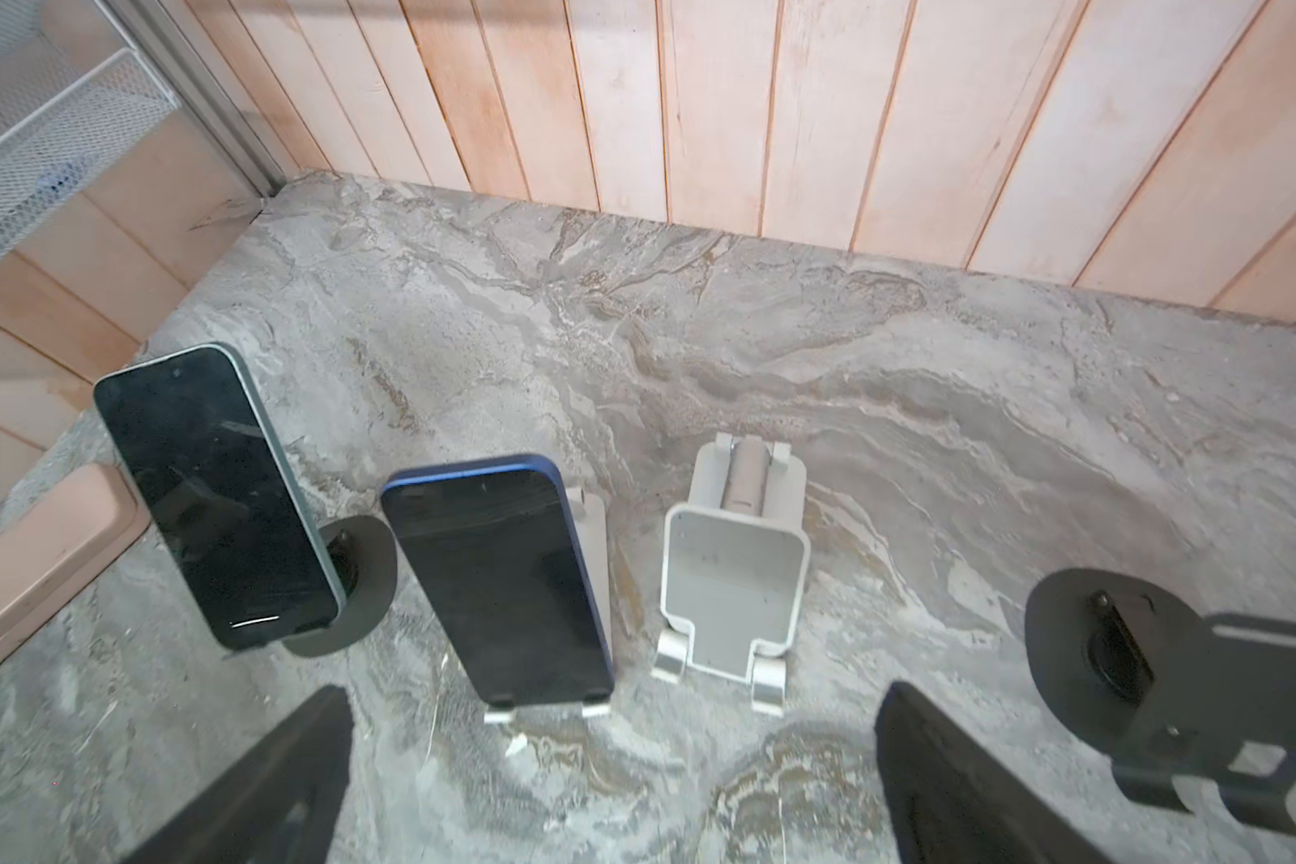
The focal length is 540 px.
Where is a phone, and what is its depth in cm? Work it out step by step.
Pixel: (193, 436)
Endpoints: (157, 359), (289, 635)
Apparent span = √((289 − 157)² + (635 − 359)²) = 306 px
Real span ≈ 14.5 cm
Distance = focal length × real span / apparent span = 540 × 14.5 / 306 = 25.6 cm
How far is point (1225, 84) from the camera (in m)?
0.264
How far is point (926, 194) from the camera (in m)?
0.362
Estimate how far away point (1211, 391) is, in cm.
31.7
